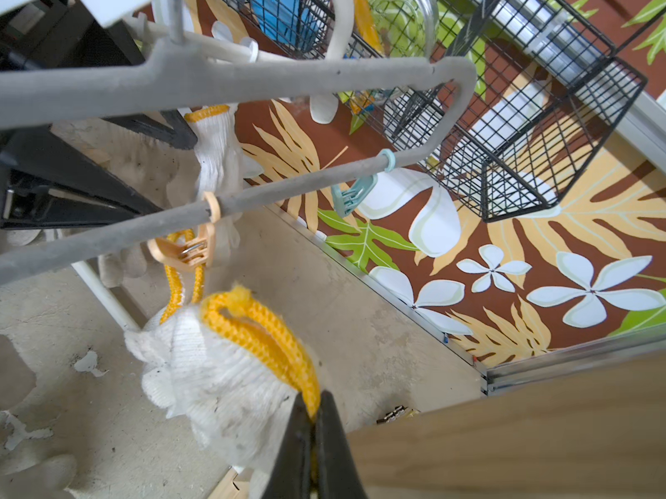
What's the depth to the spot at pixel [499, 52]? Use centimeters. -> 30.0 cm
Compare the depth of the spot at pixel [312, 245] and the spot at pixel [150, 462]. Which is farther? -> the spot at pixel [312, 245]
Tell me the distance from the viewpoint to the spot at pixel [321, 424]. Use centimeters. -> 7.7 cm
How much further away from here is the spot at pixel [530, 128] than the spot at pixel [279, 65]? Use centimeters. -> 22.2 cm
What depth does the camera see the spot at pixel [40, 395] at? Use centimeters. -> 24.8 cm
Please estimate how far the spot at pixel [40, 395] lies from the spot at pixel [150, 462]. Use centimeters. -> 12.2 cm
